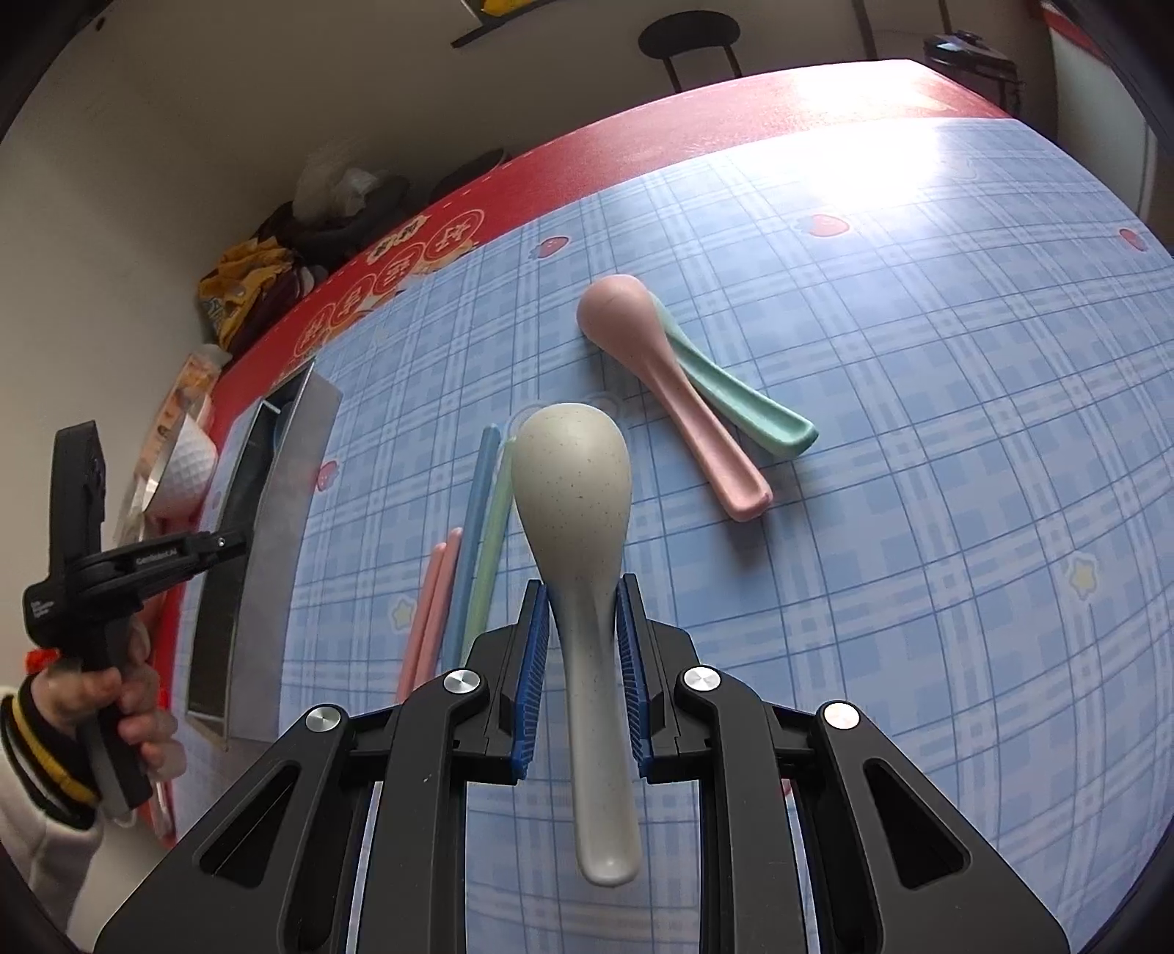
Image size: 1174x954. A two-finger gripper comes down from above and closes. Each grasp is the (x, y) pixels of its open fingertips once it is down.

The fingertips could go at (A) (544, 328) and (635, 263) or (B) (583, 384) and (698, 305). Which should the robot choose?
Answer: B

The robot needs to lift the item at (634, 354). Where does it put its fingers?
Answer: [[601, 398], [712, 318]]

